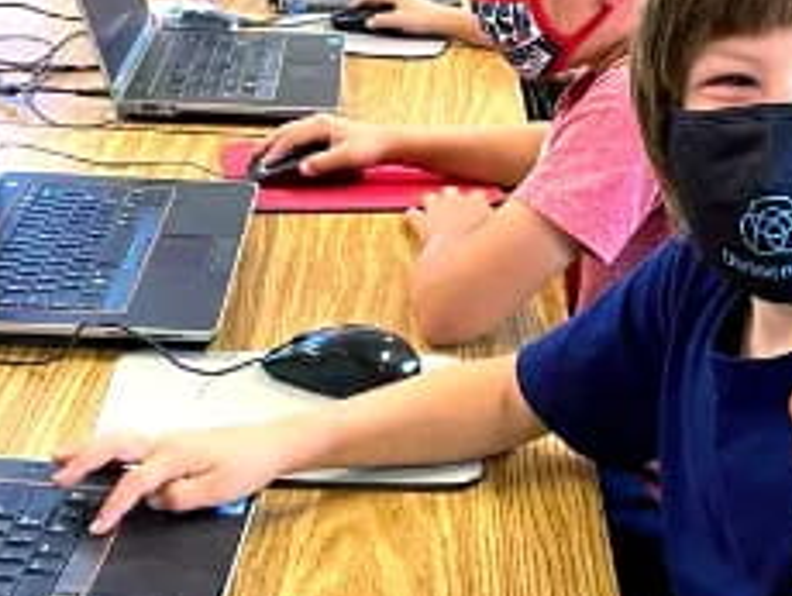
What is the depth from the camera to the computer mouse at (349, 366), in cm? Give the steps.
Edge pixels: (271, 378), (411, 344)
Physical size across the view ≈ 11.5 cm
Apparent size = √((411 - 271)² + (378 - 344)²) = 144 px
Focal length ≈ 1540 px
Distance from the camera = focal length × physical size / apparent size = 1540 × 11.5 / 144 = 123.0 cm
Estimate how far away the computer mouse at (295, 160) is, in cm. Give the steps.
Edge pixels: (248, 176), (356, 170)
Physical size across the view ≈ 12.3 cm
Apparent size = √((356 - 248)² + (176 - 170)²) = 108 px
Distance from the camera = focal length × physical size / apparent size = 1540 × 12.3 / 108 = 175.4 cm
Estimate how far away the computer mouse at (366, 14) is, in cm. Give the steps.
Edge pixels: (334, 29), (393, 29)
Physical size across the view ≈ 9.4 cm
Apparent size = 393 - 334 = 59 px
Distance from the camera = focal length × physical size / apparent size = 1540 × 9.4 / 59 = 245.4 cm
